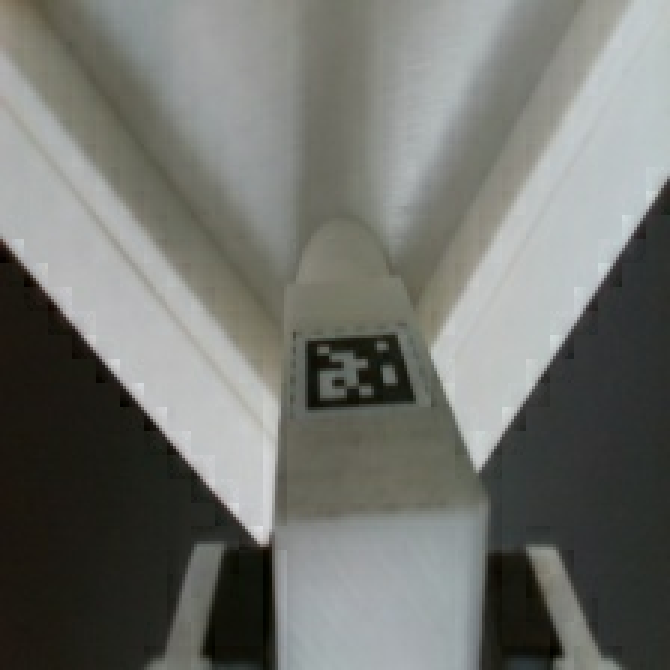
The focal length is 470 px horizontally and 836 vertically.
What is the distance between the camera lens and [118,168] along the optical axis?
0.136 meters

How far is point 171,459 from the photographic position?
179 millimetres

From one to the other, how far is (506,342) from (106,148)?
11.8cm

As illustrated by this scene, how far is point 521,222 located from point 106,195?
0.112 meters

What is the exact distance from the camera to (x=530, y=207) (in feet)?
0.407

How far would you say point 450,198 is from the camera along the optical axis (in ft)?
0.495

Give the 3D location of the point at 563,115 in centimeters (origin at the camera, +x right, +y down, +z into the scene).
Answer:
(5.6, -3.0, 11.9)

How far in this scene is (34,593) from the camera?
0.196 m

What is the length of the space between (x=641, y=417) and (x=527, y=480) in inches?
1.60

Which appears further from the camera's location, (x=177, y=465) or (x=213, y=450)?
(x=177, y=465)

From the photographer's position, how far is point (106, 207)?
129mm

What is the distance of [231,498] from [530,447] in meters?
0.107

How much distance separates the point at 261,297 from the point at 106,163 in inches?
2.06

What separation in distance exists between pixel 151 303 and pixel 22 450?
87 millimetres

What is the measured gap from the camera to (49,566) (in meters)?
0.192

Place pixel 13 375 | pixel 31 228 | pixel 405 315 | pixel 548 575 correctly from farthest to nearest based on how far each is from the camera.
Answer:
pixel 13 375, pixel 31 228, pixel 405 315, pixel 548 575

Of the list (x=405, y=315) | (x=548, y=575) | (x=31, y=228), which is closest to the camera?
(x=548, y=575)

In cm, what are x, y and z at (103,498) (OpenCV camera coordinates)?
(-9.2, 3.7, 18.4)

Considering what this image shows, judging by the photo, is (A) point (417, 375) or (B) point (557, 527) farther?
(B) point (557, 527)

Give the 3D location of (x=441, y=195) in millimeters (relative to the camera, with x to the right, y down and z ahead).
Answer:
(32, -24, 151)

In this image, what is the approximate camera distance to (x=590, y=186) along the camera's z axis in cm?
12.2

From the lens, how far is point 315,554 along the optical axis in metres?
0.065

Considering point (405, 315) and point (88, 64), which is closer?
point (405, 315)
